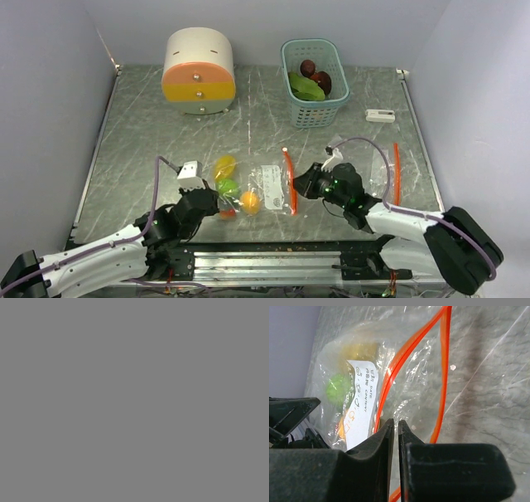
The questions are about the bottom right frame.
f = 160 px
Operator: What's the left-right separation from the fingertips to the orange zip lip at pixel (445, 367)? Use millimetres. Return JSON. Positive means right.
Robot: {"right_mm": 56}
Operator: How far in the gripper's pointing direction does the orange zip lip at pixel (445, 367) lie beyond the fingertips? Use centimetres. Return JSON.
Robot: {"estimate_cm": 7.8}
